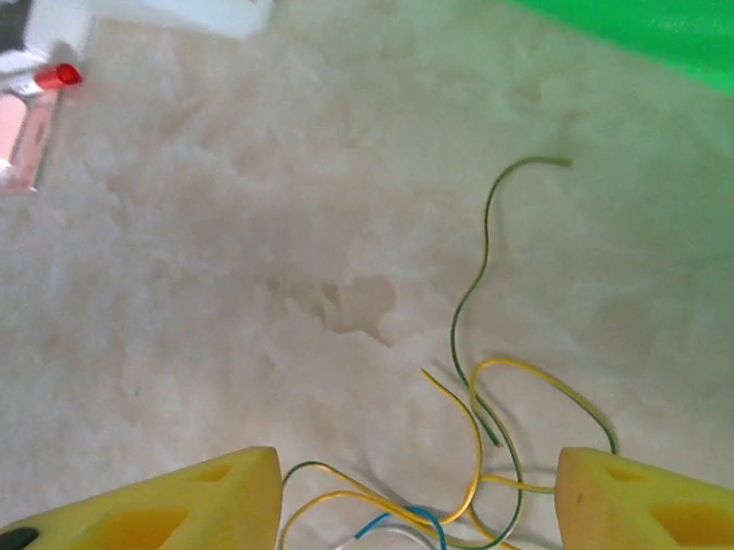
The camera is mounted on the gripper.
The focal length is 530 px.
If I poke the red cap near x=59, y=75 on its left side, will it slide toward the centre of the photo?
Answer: yes
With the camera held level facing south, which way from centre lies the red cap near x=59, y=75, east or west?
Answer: east
